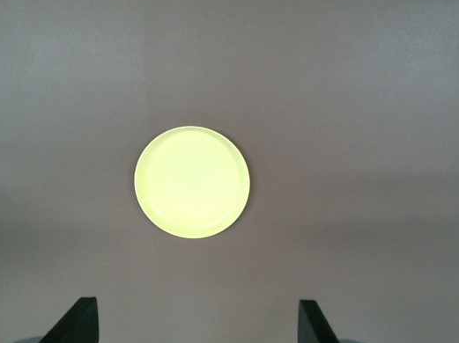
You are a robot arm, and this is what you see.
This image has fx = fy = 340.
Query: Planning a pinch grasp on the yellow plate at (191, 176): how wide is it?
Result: Approximately 18.6 cm.
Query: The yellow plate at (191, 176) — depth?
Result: The camera is 56.0 cm from the yellow plate at (191, 176).
